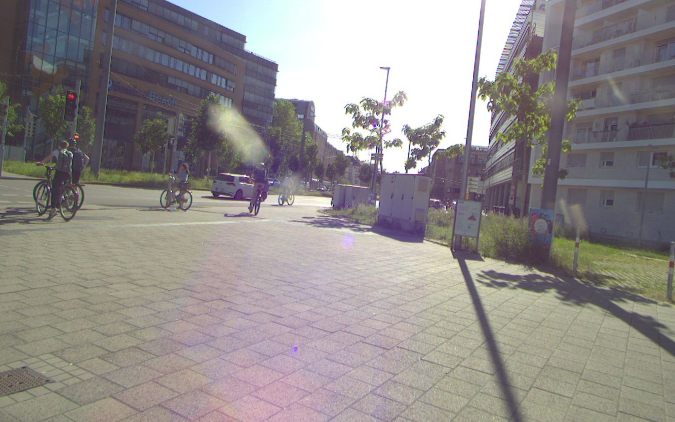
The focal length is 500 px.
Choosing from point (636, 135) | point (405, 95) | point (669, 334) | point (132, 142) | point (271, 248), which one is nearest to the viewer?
point (669, 334)

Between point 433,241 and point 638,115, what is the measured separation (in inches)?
1285

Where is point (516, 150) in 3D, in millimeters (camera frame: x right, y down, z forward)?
(19485, -6310, 53530)

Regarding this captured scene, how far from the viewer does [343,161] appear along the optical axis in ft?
226

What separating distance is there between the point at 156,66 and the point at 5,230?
76255 millimetres

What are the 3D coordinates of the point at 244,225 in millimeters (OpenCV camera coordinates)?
(-2537, 387, 13800)

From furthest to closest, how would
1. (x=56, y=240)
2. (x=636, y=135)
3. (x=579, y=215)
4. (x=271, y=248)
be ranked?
(x=579, y=215) > (x=636, y=135) > (x=271, y=248) > (x=56, y=240)

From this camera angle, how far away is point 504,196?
203ft

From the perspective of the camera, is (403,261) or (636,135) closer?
(403,261)

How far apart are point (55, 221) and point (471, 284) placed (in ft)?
29.2

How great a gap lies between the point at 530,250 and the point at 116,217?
10.3 metres

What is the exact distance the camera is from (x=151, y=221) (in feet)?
41.3

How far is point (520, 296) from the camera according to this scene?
24.2ft

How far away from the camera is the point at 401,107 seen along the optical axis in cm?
2426

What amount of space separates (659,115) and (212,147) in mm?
33373

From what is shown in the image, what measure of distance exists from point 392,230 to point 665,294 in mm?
8704

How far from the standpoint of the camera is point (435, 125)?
31382 millimetres

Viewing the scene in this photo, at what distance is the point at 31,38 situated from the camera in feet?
198

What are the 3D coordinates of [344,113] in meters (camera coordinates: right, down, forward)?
(0.36, -4.49, 23.66)

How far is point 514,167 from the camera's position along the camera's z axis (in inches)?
2101

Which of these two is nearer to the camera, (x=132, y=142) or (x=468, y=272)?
(x=468, y=272)

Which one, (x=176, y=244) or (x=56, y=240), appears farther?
(x=176, y=244)

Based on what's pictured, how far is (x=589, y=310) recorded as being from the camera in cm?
686
